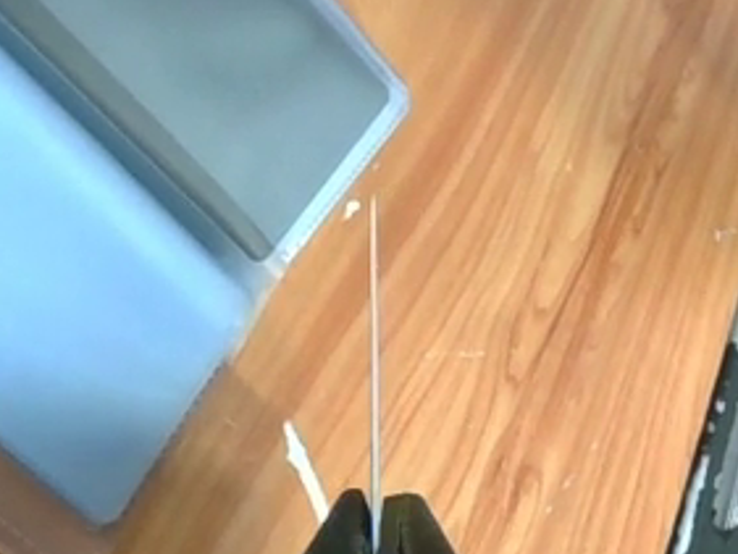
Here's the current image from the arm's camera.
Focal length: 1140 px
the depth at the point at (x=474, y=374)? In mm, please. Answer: 287 mm
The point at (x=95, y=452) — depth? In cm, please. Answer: 19.8 cm
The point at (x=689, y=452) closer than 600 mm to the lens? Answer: yes
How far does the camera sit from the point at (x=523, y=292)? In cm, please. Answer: 30.9 cm
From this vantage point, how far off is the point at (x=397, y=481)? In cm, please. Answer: 26.0 cm
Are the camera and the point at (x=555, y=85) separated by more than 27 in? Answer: no
